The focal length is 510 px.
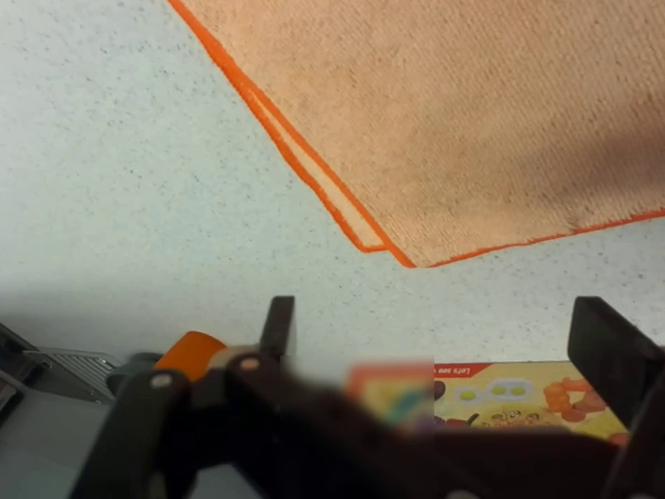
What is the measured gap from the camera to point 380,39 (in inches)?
7.55

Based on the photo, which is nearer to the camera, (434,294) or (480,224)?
(480,224)

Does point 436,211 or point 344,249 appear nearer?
point 436,211

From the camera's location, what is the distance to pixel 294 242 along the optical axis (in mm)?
319

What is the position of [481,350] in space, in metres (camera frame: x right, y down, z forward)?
(0.098, 0.066, 0.335)

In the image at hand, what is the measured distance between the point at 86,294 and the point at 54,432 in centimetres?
52.3

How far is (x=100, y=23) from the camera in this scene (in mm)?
235

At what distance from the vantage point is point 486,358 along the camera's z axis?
1.114 ft

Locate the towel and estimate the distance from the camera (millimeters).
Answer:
[508, 118], 197 millimeters

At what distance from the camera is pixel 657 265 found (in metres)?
0.228

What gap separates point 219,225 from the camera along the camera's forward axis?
0.334 meters

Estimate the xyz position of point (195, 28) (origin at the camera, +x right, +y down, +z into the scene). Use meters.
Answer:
(-0.058, -0.094, 0.216)

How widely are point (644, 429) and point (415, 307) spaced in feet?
0.784

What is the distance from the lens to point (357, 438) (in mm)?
85

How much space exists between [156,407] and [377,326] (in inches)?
10.72

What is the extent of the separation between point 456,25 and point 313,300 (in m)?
0.229

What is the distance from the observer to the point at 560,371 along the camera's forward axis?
0.976ft

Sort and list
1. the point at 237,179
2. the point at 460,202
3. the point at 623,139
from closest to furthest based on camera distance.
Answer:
the point at 623,139 < the point at 460,202 < the point at 237,179
